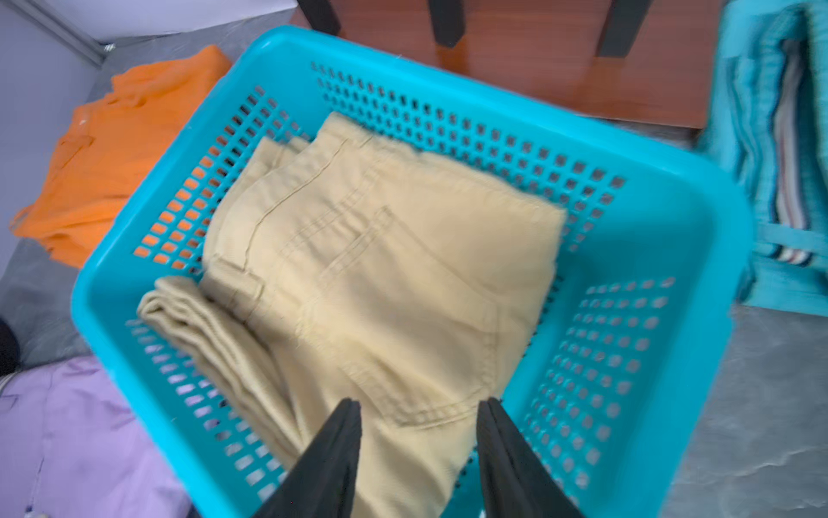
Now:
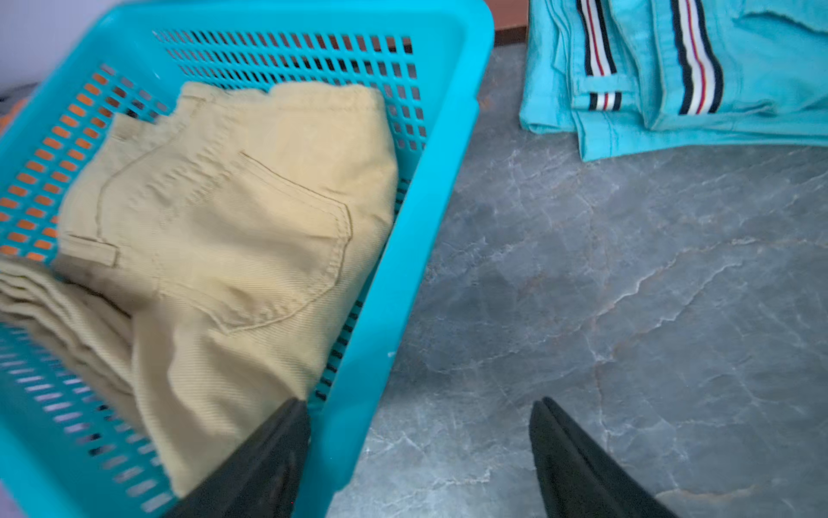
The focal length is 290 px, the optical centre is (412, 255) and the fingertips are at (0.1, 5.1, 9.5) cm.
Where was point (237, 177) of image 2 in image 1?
[381, 237]
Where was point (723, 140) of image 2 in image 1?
out of view
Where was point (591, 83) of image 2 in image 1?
[778, 232]
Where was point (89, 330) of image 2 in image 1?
[254, 377]
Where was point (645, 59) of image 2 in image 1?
out of view
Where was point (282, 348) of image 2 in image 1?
[444, 456]
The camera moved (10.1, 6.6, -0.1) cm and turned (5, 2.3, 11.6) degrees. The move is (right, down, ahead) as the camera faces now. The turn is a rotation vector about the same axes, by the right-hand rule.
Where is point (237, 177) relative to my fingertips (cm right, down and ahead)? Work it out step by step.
Same point in image 1: (381, 237)
Lens distortion: small
Without the rotation = (381, 237) rotated by (-5, -2.3, -11.6) degrees = (369, 270)
Shift in x = 369 - 237 = 132 px
Pixels from centre = 369 - 412 = -43 px
Depth = (focal length * move right - pixels from centre * move ahead) / shift = (290 * 10.1 - (-43) * (-0.1)) / 132 = (2929 - 4.3) / 132 = 2924.7 / 132 = 22.2 cm
Right of the camera: about -13.4 cm
Down from the camera: about -5.5 cm
Offset = (right, down, depth) - fingertips = (-13.4, -5.5, 22.2) - (0.1, 5.1, 9.5) = (-13.5, -10.6, 12.7) cm
Between the fingers? no
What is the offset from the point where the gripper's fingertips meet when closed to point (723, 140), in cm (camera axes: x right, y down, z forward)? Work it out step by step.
Same point in image 1: out of view, so can't triangulate
Depth by eye: about 18.6 cm
Right of the camera: about 20.0 cm
Down from the camera: about -6.9 cm
Offset = (right, down, depth) - fingertips = (20.0, -6.9, 18.6) - (0.1, 5.1, 9.5) = (19.9, -12.0, 9.1) cm
Between the fingers? no
